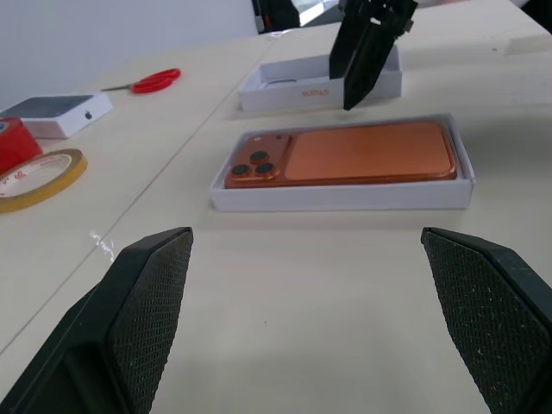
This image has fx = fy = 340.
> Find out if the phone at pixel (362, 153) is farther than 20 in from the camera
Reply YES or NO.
NO
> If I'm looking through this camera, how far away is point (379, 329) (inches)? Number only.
6.1
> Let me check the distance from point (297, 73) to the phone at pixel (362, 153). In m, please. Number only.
0.232
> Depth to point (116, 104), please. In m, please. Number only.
0.541
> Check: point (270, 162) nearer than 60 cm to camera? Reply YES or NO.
YES
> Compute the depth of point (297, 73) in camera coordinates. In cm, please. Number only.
42.6
